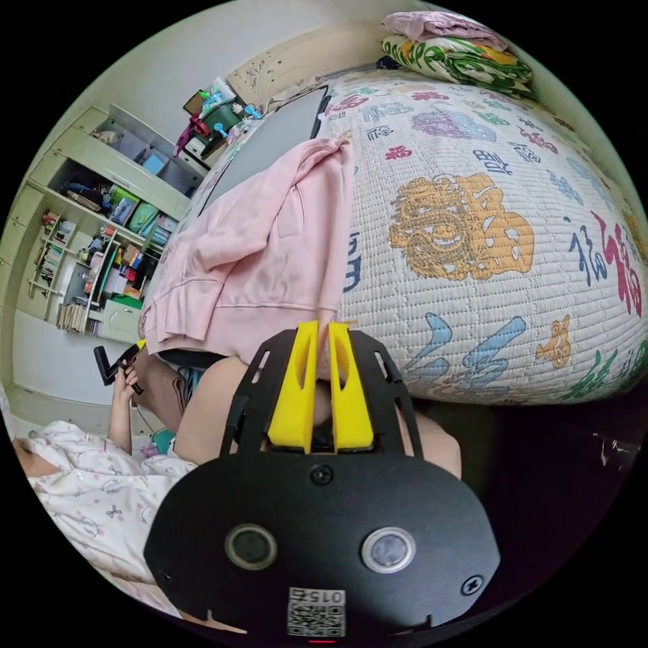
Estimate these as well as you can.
**How far back from the lens is the pink long sleeve near (268, 250), in centimeters? Use a full sentence.**
From where the picture was taken, the pink long sleeve near (268, 250) is about 41.6 cm away.

**the quilted bedspread near (471, 223) further than 50 cm from cam
(Y/N)**
N

**Guess how far point (353, 276) is from the lens. Report lengths in centimeters. Tell me briefly.**
In camera coordinates, point (353, 276) has a depth of 34.6 cm.

**From where this photo was taken, how far away is point (399, 172), in centimeters? Use a full sentence.**
In this image, the depth of point (399, 172) is roughly 33.2 cm.

**Is point (260, 292) more remote from the camera than point (425, 347)? (Y/N)**
Y

**Guess how far point (393, 257) is from the lens. Report lengths in centimeters. Tell me briefly.**
Point (393, 257) has a depth from the camera of 31.6 cm.

**Tell me if point (427, 394) is nearer to the camera than 64 cm. (Y/N)**
Y

